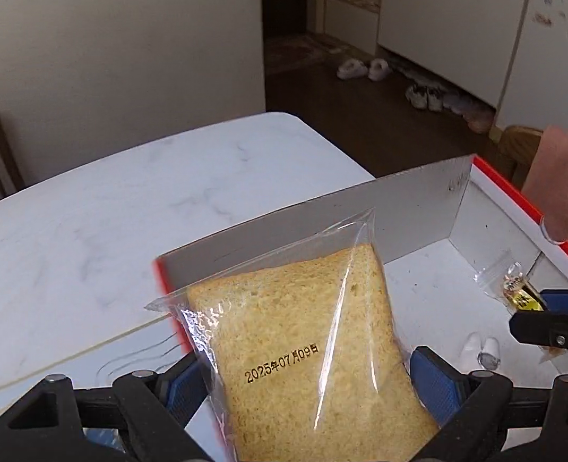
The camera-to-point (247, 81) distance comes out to 1.30 m.
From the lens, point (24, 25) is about 0.80 m away.
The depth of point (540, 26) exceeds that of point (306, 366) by 1.20 m.
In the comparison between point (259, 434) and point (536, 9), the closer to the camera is point (259, 434).
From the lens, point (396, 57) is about 2.38 m away.
